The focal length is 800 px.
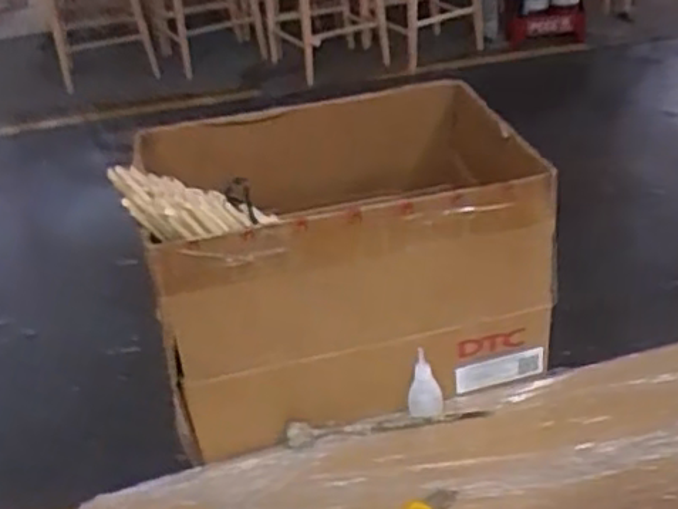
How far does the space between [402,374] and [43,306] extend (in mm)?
2018

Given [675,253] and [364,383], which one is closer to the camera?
[364,383]

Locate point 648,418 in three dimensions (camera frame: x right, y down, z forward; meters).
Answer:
(0.306, 0.162, 0.786)

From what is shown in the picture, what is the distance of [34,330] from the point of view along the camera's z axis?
2.473 metres

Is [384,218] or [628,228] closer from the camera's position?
[384,218]

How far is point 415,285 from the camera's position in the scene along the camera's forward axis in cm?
77.9

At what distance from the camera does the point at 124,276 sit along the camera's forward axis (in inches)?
104.30

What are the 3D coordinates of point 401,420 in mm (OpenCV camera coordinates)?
(65, 172, 832)

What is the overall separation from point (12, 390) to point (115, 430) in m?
0.384

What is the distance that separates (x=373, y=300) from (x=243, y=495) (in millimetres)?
223

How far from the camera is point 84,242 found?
2.860 m

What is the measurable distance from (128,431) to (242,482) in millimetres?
1374

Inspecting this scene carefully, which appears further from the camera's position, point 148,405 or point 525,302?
point 148,405

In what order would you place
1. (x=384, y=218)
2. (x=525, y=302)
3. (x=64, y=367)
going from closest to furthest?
1. (x=384, y=218)
2. (x=525, y=302)
3. (x=64, y=367)

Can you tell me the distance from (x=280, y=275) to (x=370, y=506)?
0.228 m

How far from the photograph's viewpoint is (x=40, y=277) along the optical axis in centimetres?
271.2

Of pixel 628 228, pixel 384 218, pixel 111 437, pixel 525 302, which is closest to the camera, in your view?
pixel 384 218

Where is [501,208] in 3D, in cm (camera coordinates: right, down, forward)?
(15.5, -4.4, 76.3)

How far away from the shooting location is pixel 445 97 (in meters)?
0.958

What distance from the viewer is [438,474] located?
2.511 ft

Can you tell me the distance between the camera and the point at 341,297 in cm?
75.7

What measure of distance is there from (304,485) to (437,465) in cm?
12.9

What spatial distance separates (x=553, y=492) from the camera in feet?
2.390
